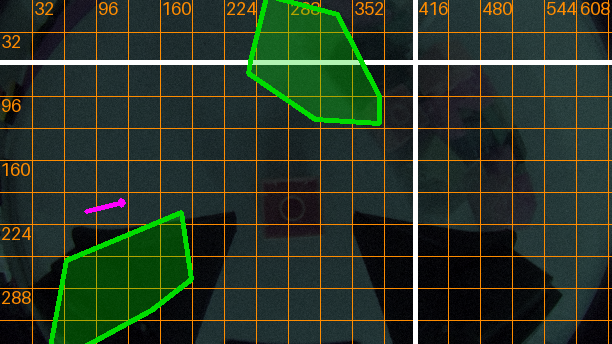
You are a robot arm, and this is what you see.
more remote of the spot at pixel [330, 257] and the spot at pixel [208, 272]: the spot at pixel [330, 257]
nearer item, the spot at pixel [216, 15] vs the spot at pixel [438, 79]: the spot at pixel [438, 79]
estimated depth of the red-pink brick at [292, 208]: 4.4 inches
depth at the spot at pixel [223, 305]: 4.5 inches
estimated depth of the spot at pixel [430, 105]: 4.6 inches
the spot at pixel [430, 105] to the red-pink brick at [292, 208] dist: 4.2 inches
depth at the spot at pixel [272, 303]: 4.6 inches
